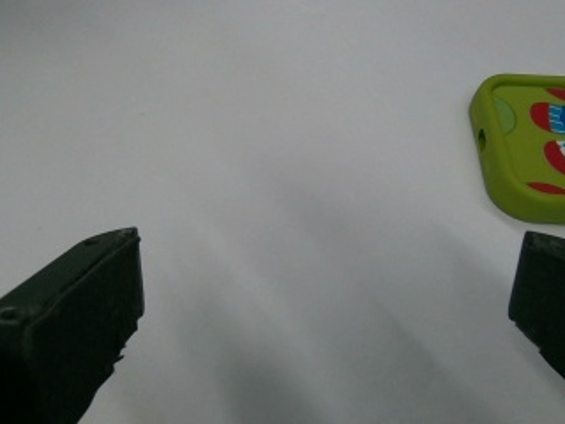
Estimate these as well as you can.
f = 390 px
Input: the depth at the spot at pixel [456, 241] in centimetres? Roughly is fine.
Output: 14 centimeters.
Input: the depth at the spot at pixel [216, 278] in centimetres? Roughly is fine.
Output: 14 centimeters.
Input: the depth at the spot at pixel [154, 112] in centimetres? Roughly is fine.
Output: 19 centimeters.
